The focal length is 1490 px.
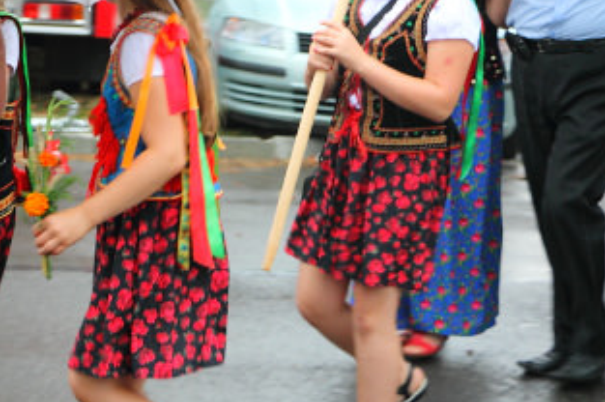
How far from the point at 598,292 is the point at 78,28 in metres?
6.21

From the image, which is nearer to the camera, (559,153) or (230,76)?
(559,153)

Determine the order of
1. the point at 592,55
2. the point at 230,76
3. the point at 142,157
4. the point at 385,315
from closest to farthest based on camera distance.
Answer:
1. the point at 142,157
2. the point at 385,315
3. the point at 592,55
4. the point at 230,76

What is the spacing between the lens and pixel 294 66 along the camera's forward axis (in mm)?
9347

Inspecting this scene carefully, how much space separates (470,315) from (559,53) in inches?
38.6

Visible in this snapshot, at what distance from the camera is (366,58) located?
4.11m

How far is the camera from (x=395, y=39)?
4.27 m

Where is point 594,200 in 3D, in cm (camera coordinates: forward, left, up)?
(532, -101, 1)

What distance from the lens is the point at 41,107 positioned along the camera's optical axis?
11260 millimetres

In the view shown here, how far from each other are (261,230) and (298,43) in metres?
2.16

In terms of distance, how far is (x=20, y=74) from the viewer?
3.86m

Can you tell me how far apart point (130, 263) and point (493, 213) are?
2148 millimetres

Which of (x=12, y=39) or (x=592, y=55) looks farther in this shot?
(x=592, y=55)

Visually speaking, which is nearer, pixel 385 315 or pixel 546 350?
pixel 385 315

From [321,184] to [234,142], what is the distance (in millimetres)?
5004

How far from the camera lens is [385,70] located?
412cm

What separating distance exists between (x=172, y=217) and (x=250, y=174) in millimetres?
5229

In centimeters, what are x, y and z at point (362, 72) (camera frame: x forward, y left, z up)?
(409, -16, 35)

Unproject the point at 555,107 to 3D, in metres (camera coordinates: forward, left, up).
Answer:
(5.35, -0.89, 0.33)

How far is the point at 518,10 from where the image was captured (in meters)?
5.41

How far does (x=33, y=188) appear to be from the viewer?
3550 millimetres

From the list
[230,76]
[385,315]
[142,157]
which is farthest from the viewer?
[230,76]

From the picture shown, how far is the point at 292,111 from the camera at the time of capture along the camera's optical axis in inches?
373
